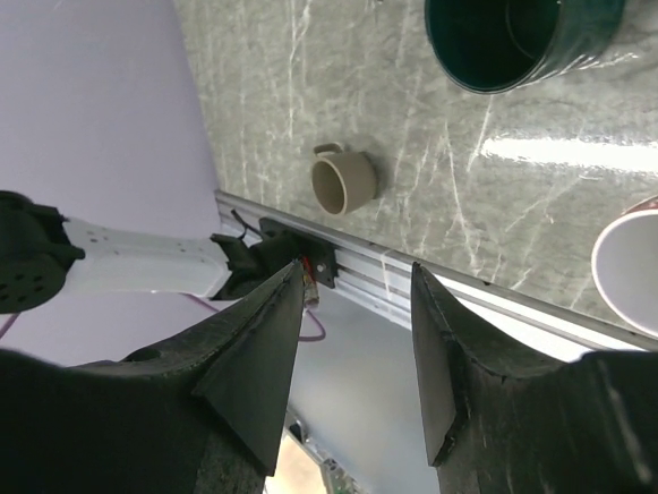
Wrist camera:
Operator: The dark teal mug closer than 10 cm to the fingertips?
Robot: no
